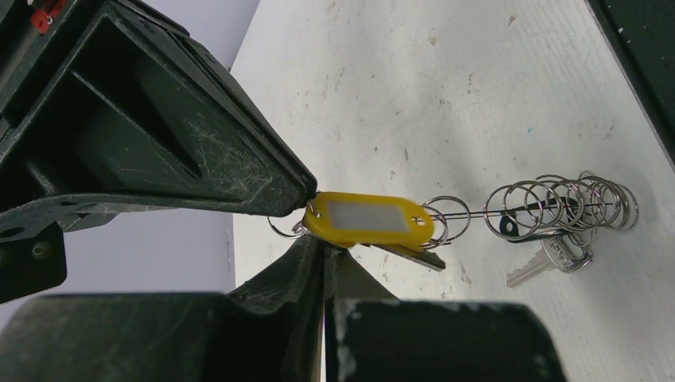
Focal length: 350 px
Judging from the image, how far is the yellow tag @ 348,218 from the silver key @ 554,258? Give it in meters. Answer in a sentence. The yellow tag @ 348,218 and the silver key @ 554,258 are 0.148 m apart.
Check the length of the yellow tag @ 348,218. Give it in meters. Answer in a sentence. Based on the photo, the length of the yellow tag @ 348,218 is estimated at 0.045 m.
Between the silver key @ 554,258 and the yellow tag @ 348,218, which is nearer the lens? Answer in a sentence. Between the silver key @ 554,258 and the yellow tag @ 348,218, the nearer to the camera turns out to be the yellow tag.
